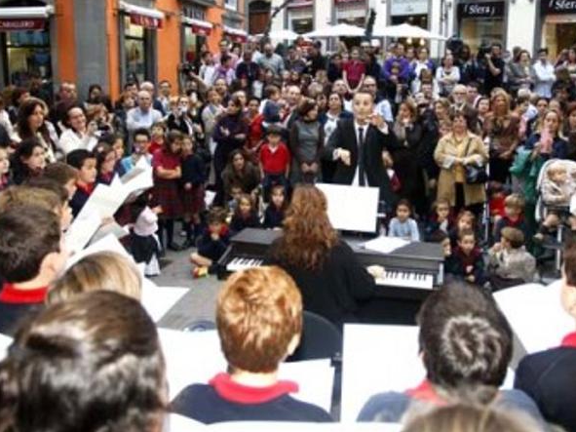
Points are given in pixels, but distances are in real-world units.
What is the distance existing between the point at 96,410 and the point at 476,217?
6.83 meters

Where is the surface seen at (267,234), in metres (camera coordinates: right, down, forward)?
(-0.16, 0.14, 5.35)

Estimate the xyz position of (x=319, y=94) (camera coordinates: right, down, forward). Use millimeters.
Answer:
(458, -1785, 9945)

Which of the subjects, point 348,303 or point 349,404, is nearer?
point 349,404

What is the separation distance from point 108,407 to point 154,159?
694cm

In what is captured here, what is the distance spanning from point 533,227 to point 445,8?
60.6 ft

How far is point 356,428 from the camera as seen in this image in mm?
1586

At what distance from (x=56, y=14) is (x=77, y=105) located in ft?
24.9

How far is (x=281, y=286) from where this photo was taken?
2.06m

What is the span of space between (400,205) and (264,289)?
466 cm

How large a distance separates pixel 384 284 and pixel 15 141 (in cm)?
384

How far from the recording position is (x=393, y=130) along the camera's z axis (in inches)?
283

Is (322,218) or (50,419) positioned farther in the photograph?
(322,218)

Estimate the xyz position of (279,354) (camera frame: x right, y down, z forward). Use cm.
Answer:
(-2, 39, 195)

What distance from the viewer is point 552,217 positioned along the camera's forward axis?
647 centimetres

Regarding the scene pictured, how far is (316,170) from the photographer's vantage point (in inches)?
294

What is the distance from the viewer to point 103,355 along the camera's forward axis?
45.3 inches

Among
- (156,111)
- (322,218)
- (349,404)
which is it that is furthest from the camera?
(156,111)

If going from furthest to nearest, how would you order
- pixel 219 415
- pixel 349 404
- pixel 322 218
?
pixel 322 218 > pixel 349 404 > pixel 219 415

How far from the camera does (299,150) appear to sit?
7759 mm

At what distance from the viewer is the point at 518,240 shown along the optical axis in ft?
19.6

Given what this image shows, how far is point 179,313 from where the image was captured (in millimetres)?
6027

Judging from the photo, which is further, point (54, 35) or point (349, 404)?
point (54, 35)
